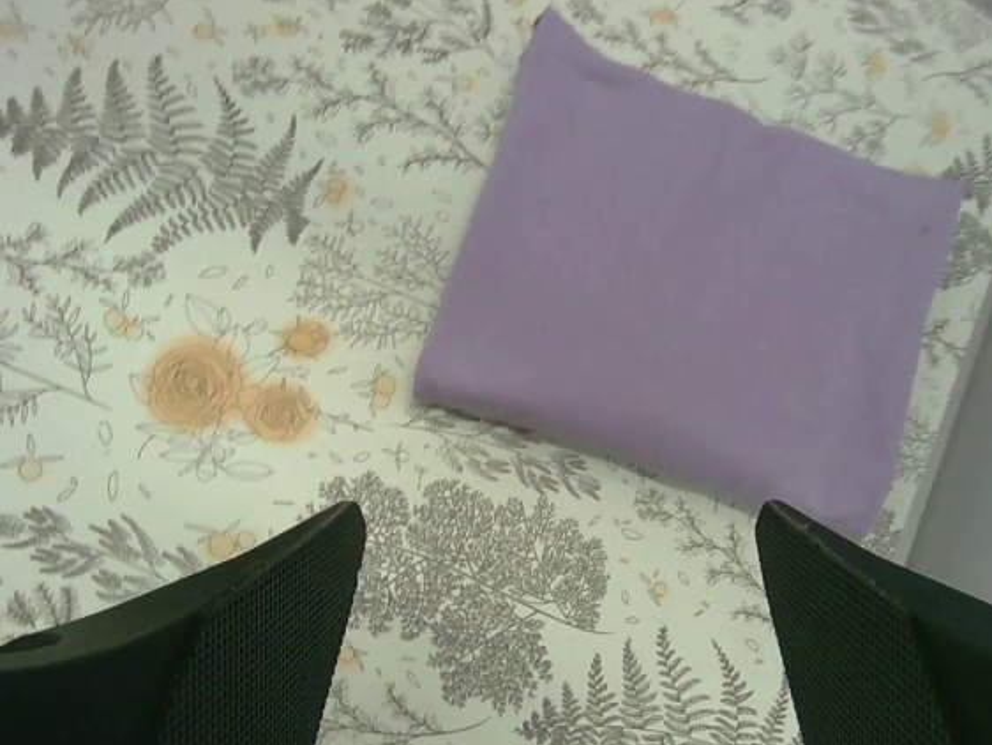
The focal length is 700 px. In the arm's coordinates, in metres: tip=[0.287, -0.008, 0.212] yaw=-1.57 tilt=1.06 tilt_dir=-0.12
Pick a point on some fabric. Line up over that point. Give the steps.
Fabric: at (692, 288)
Where the gripper would land: (475, 535)
Offset right in the picture ≈ 0.107 m
Offset up in the picture ≈ 0.127 m
Picture right, in the arm's axes = (cos(yaw), sin(yaw)) = (cos(-1.57), sin(-1.57)) = (0.001, -1.000)
Picture up, in the arm's axes = (-sin(yaw), cos(yaw)) = (1.000, 0.001)
Move = offset right × picture right + offset up × picture up = 0.107 × (0.001, -1.000) + 0.127 × (1.000, 0.001) = (0.127, -0.107) m
New position = tip + move = (0.287, -0.008) + (0.127, -0.107) = (0.414, -0.115) m
Length of the move = √(0.127² + (-0.107)²) = 0.166 m
Lined up before the move (within 0.02 m)? 0.166 ≥ 0.02, so no
